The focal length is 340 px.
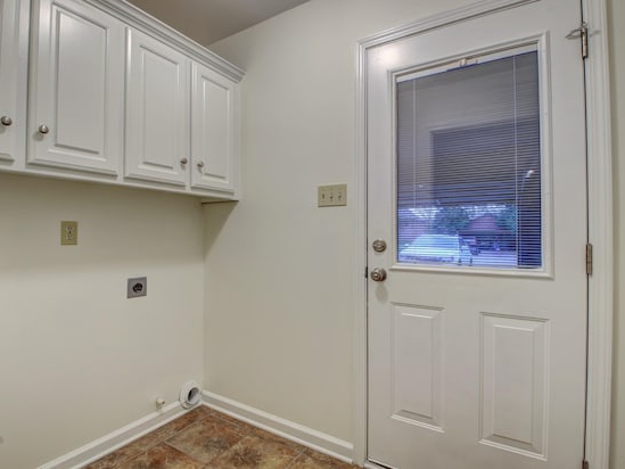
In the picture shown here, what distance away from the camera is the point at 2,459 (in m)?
1.35

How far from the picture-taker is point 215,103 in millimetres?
1911

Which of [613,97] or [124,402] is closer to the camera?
[613,97]

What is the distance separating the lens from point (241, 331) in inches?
82.1

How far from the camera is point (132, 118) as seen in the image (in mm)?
1495

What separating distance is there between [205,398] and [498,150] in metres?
2.16

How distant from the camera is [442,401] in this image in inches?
59.9

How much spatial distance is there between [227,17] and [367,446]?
95.5 inches

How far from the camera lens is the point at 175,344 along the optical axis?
2.07 m

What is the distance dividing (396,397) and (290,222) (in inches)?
39.6

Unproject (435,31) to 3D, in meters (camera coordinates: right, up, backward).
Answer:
(0.53, 0.89, -1.54)

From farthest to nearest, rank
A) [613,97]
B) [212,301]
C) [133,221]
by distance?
[212,301]
[133,221]
[613,97]

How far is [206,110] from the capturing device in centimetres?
185

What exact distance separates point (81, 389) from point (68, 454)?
280 mm

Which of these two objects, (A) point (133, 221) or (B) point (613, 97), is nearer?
(B) point (613, 97)

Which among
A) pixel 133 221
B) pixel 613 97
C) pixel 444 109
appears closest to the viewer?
pixel 613 97

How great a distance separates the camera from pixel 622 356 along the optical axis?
4.11 feet

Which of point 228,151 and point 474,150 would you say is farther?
point 228,151

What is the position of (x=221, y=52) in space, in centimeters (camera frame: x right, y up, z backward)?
(-59, 118, -220)

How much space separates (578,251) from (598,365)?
1.32 feet

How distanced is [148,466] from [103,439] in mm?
287

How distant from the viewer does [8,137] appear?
1117mm

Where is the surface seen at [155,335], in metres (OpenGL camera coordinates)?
(-0.92, -0.59, -1.95)
